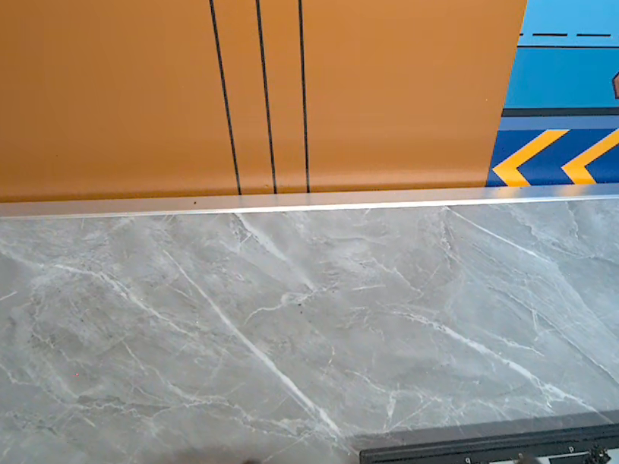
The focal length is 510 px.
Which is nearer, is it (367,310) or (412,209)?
(367,310)

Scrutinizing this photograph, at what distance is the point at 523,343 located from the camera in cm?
40.3

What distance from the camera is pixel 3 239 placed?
1.682 ft

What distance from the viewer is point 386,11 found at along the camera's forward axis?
43.3 cm

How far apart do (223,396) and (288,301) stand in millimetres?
90

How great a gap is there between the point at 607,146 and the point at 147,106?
485mm

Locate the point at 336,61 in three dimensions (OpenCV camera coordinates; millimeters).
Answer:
(27, -148, 466)

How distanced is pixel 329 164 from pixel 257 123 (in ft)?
0.282

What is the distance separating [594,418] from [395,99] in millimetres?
312

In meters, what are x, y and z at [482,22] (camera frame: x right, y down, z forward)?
(0.159, -0.180, 0.437)

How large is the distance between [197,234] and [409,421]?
25.5 cm

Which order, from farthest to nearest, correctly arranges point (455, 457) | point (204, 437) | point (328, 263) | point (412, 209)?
point (412, 209), point (328, 263), point (204, 437), point (455, 457)

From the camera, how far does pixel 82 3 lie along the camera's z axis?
438 mm

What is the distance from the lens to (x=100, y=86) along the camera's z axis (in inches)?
19.21

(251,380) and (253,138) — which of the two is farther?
(253,138)

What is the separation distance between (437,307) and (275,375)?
14.3cm

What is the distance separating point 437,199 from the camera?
1.724ft

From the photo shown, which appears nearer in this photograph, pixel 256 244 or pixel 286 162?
pixel 256 244

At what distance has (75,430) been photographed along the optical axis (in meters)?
0.386

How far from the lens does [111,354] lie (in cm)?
42.5

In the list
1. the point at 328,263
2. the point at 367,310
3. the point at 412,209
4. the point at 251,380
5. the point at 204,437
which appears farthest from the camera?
the point at 412,209

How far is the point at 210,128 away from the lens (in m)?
0.517

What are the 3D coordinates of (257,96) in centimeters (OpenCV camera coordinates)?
(-4.6, -12.2, 49.2)
